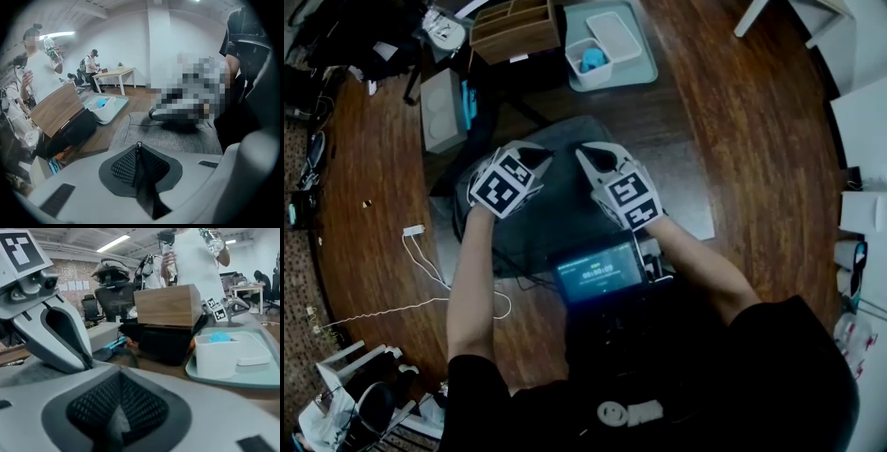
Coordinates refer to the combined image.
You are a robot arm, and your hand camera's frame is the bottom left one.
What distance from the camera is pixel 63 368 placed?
0.131 meters

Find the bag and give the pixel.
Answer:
[22, 374]

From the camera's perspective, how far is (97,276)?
1.223m

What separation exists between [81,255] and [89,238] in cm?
68.8

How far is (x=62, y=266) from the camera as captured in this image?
2.806 metres

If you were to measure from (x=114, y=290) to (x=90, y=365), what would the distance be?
125.6 cm

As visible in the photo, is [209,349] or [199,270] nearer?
[209,349]

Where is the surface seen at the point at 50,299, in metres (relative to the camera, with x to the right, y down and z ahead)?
(-0.121, -0.048, 0.134)

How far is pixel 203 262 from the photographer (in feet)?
2.343

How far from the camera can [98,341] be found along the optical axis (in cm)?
47.0

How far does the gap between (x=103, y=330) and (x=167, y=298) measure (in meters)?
0.300

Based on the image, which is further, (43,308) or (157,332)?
(157,332)

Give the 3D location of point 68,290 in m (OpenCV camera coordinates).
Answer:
(-2.196, -1.423, 3.168)

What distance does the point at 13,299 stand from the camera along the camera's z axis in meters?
0.083

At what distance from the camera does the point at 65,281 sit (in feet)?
9.847

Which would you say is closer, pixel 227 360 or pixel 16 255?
pixel 16 255

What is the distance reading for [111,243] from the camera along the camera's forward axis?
8.182 feet

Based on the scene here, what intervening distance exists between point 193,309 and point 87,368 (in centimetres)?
30.5
